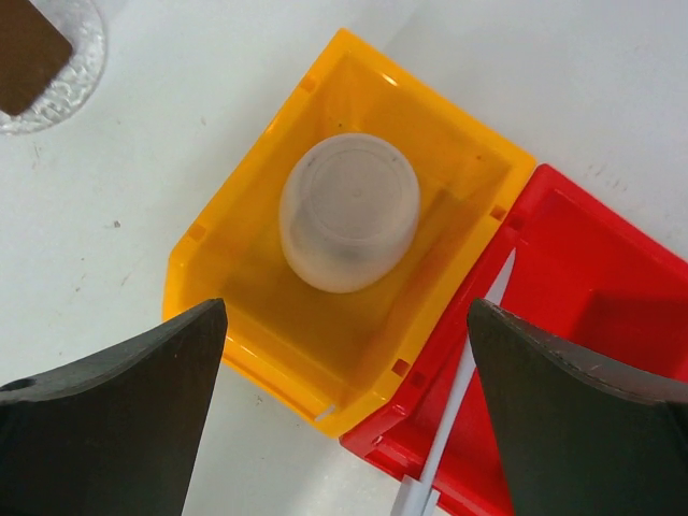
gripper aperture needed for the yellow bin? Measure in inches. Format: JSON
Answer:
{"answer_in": 4.6}
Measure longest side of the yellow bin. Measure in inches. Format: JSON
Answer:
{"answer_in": 7.1}
